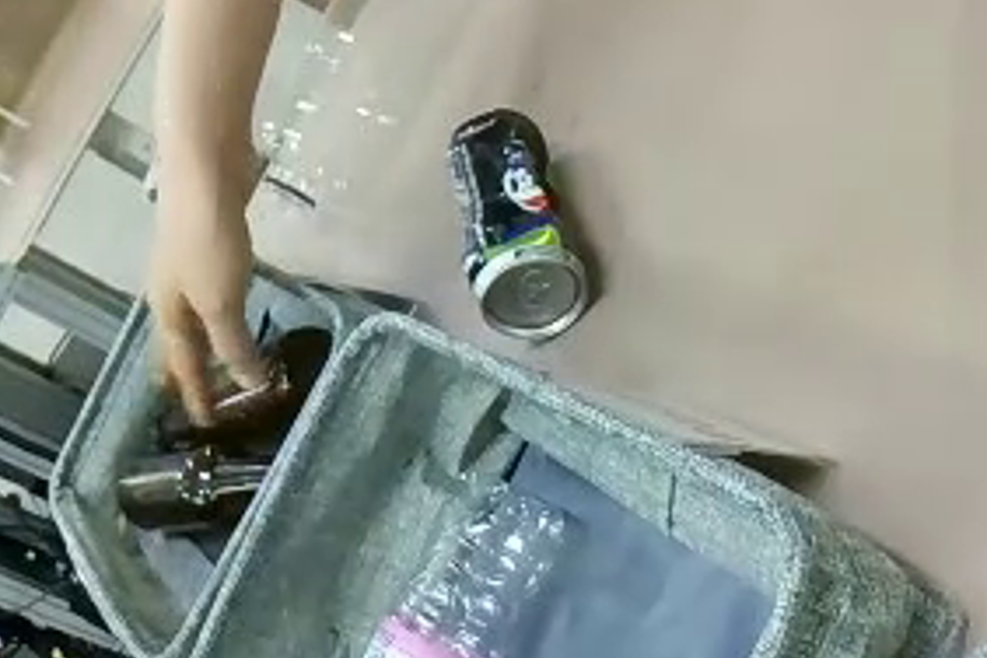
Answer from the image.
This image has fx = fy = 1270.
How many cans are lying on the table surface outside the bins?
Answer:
There is one can on the table surface.
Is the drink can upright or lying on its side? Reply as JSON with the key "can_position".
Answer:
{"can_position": "lying on its side"}
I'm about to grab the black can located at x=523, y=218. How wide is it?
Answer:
5.1 cm
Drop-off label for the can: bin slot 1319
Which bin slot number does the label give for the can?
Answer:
The label gives bin slot 1319 for the can.
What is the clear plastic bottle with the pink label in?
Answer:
It is in a grey fabric bin.
